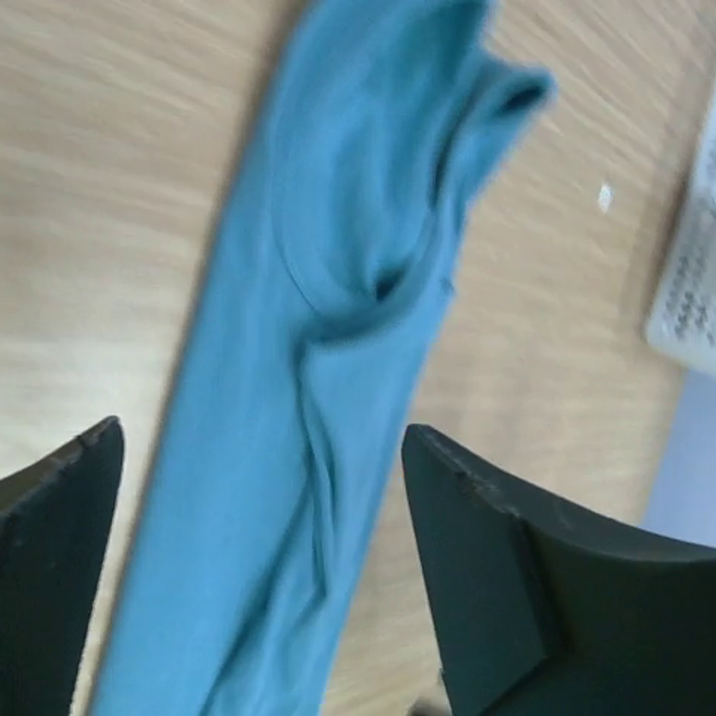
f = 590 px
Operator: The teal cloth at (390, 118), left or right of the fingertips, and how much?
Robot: Looks like 58 millimeters to the right.
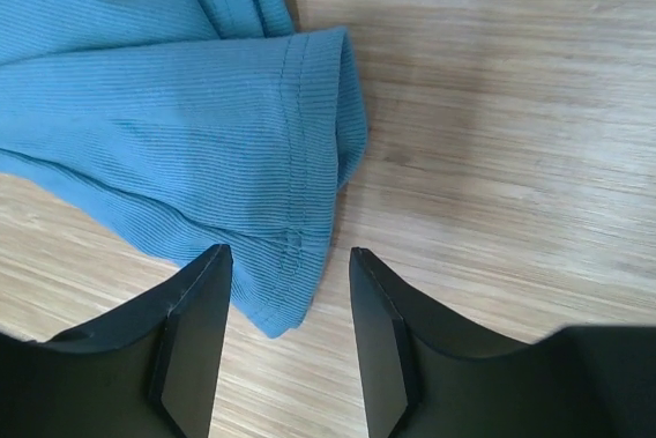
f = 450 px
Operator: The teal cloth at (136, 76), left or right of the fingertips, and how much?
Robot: Looks like 50 millimeters to the left.
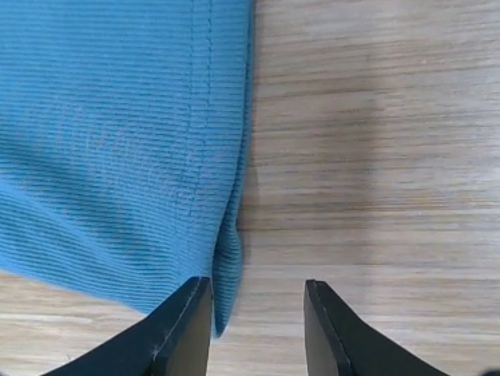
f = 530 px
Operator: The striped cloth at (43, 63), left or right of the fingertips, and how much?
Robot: Looks like 64 millimeters to the left.
